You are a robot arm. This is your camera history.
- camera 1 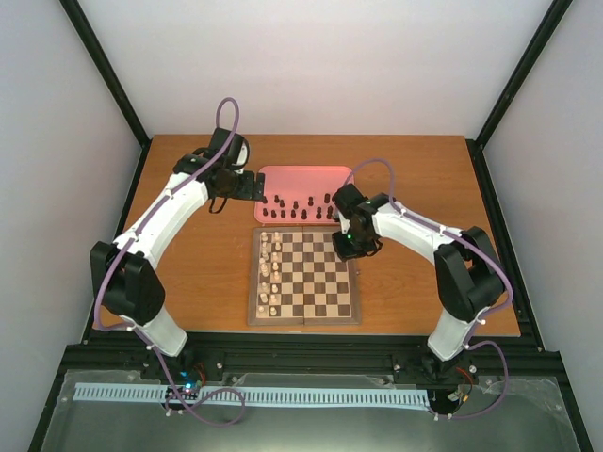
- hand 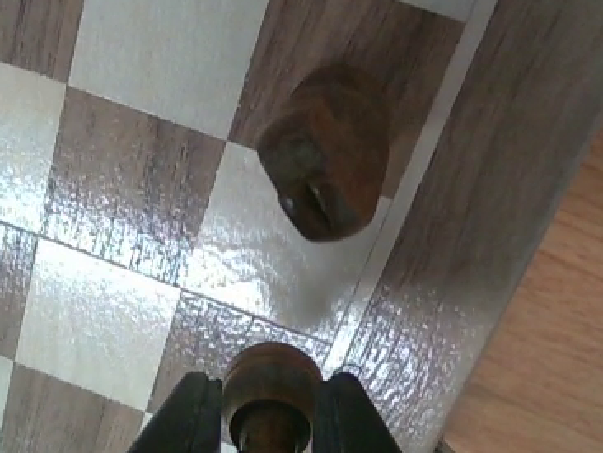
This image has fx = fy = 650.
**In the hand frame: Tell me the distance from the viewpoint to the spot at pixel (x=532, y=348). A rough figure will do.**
14 cm

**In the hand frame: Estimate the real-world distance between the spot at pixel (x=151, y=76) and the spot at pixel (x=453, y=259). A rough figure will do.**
6 cm

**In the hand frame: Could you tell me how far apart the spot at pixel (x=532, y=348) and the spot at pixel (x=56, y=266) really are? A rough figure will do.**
10 cm

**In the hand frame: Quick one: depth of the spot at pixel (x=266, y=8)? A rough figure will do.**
10 cm

